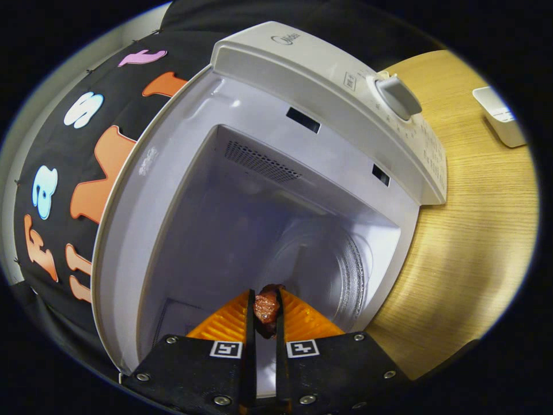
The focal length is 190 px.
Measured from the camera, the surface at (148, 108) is 41.9 centimeters away.
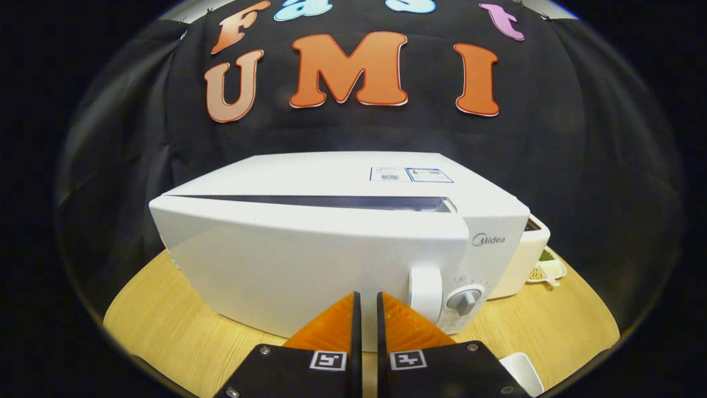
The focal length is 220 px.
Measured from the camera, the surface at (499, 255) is 14.4 centimeters away.
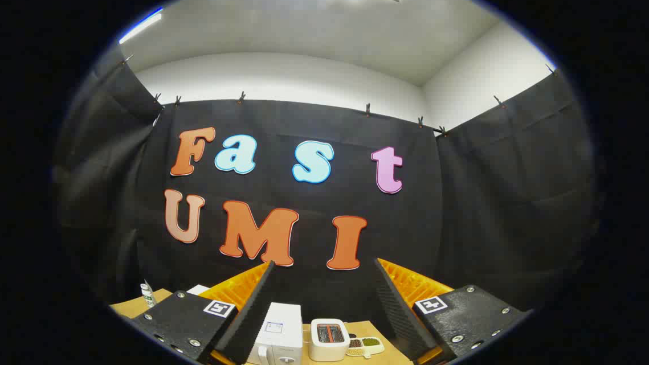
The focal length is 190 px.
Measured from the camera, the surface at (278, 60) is 169.6 centimeters away.
